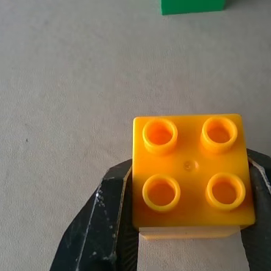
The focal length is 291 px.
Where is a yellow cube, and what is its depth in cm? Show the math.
Pixel: (188, 175)
Endpoints: (132, 178), (249, 174)
Size in the image = sqrt((249 - 132)^2 + (178 - 174)^2) = 117 px
Physical size: about 3.2 cm
Distance from the camera = focal length * physical size / size in the image = 291 * 3.2 / 117 = 8.0 cm
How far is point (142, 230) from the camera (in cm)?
8.3
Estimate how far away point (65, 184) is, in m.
0.131
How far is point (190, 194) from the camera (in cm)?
7.8
